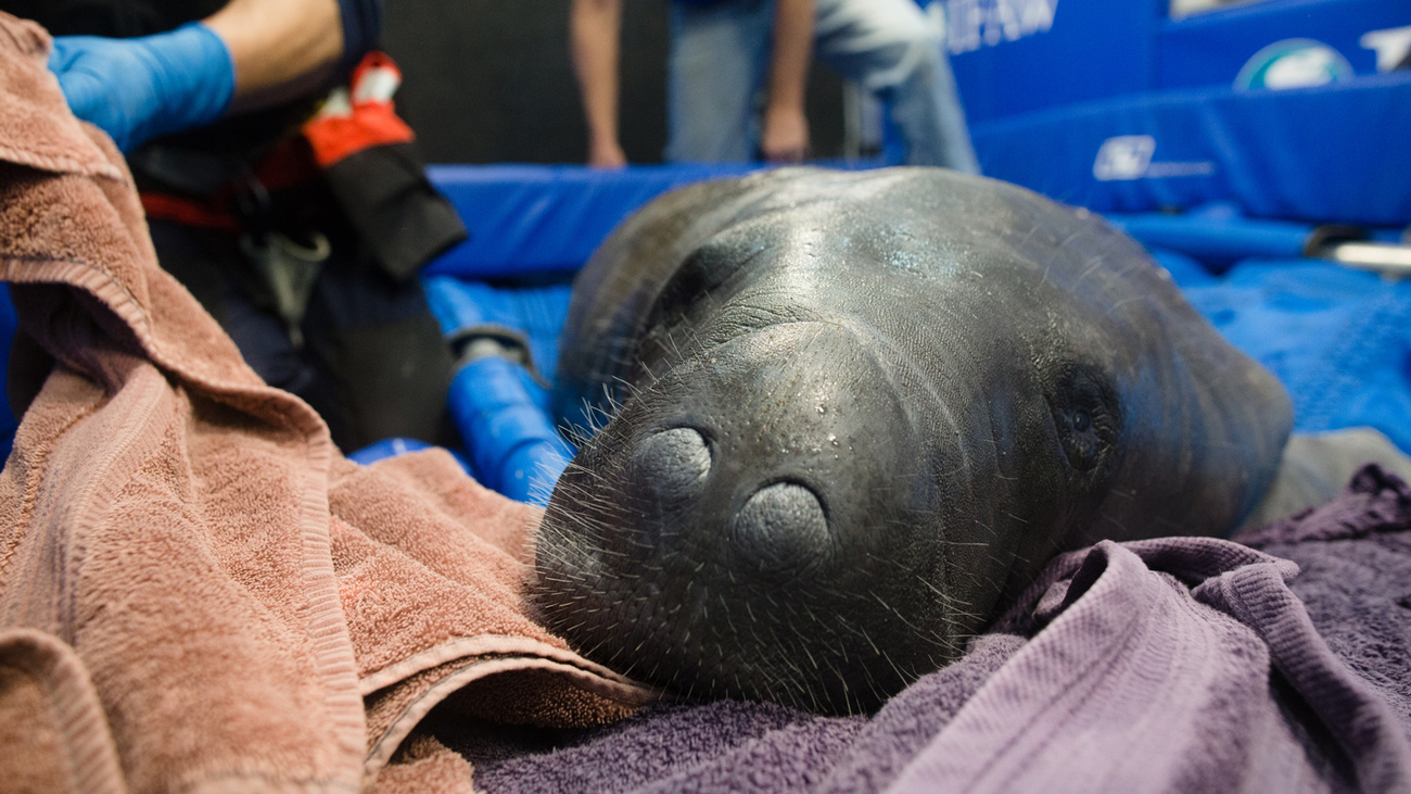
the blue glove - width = 11.0 cm
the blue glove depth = 114.4 cm
